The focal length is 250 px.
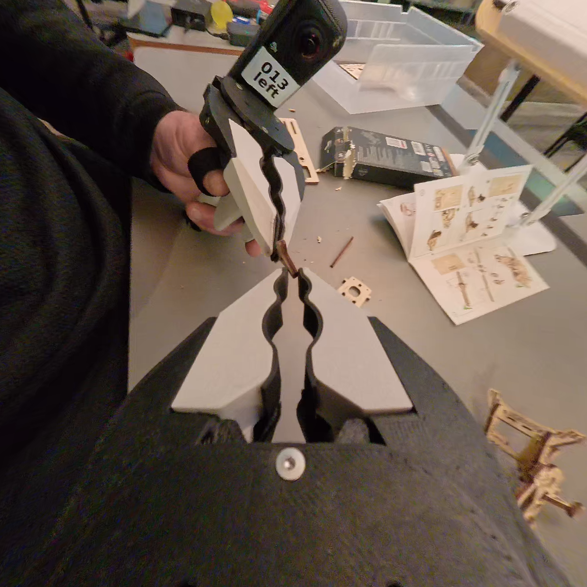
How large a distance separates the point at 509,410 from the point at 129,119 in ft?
1.363

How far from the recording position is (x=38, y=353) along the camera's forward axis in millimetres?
136

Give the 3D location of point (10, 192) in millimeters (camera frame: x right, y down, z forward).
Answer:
(-164, -59, 143)

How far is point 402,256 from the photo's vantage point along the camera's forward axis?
11.97 inches

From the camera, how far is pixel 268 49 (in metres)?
0.179

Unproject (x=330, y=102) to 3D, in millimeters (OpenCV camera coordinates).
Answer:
(72, -372, 480)

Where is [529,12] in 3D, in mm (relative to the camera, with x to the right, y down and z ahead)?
(242, -288, 252)

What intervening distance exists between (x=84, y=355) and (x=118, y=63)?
26.4 cm

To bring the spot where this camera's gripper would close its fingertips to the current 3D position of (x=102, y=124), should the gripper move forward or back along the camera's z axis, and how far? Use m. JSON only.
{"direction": "forward", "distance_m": 0.084}

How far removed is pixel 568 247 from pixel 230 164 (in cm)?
49.4

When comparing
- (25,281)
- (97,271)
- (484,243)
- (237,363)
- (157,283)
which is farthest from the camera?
(484,243)

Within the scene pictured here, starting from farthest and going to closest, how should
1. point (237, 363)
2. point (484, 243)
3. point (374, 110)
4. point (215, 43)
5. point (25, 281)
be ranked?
1. point (215, 43)
2. point (374, 110)
3. point (484, 243)
4. point (25, 281)
5. point (237, 363)

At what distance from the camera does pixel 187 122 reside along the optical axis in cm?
19.8

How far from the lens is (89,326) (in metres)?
0.171

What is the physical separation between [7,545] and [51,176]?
244mm

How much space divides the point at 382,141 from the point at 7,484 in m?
0.530

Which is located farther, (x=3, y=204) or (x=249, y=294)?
(x=3, y=204)

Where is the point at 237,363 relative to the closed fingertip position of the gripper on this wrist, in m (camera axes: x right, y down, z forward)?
(-0.018, 0.036, -0.077)

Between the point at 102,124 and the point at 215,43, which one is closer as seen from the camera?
the point at 102,124

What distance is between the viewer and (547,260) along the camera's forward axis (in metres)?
0.342

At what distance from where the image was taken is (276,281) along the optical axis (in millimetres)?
118

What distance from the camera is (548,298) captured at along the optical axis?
30.5cm

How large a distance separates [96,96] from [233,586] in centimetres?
34.1

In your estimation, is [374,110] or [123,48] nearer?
[374,110]

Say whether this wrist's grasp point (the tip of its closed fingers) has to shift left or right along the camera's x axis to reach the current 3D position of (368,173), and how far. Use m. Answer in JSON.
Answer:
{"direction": "right", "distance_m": 0.108}

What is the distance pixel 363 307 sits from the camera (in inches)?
10.19

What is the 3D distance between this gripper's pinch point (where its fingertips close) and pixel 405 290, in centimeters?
17.9
